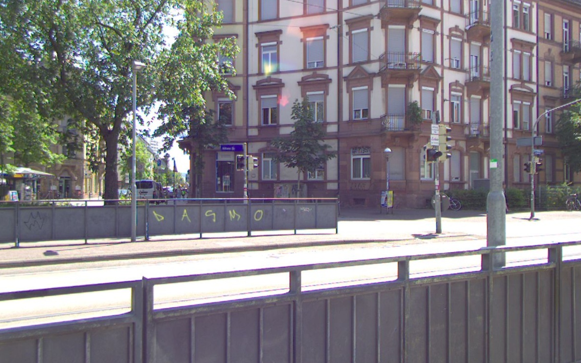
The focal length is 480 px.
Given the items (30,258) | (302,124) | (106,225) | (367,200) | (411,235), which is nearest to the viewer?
(30,258)

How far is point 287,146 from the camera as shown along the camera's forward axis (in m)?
29.2

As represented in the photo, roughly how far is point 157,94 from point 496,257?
15182 mm

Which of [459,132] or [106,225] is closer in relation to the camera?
[106,225]

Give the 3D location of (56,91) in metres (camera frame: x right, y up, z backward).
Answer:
(-8.92, 3.28, -17.69)

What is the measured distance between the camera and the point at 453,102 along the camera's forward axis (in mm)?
34094

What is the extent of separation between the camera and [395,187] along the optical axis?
101 feet

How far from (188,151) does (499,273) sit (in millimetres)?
29654

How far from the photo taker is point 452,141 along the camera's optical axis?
3328 cm

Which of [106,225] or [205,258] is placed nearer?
[205,258]

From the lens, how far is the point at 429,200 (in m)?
15.9

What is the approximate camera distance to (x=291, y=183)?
32.6 metres

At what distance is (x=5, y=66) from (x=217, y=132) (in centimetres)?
1374

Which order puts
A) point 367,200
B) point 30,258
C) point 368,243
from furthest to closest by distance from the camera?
point 367,200 > point 368,243 > point 30,258

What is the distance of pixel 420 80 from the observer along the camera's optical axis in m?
31.4

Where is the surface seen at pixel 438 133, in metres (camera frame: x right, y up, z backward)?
(4.72, 1.47, -15.75)

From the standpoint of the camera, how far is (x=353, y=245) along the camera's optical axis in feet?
38.3

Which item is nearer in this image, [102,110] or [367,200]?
[102,110]

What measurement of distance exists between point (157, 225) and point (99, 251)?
2.70m

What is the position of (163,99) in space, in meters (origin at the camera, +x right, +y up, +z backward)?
(-5.58, 3.45, -20.74)

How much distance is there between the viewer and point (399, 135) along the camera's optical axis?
30.8m

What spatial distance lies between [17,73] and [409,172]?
22627 millimetres

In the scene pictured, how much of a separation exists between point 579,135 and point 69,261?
35.7 meters
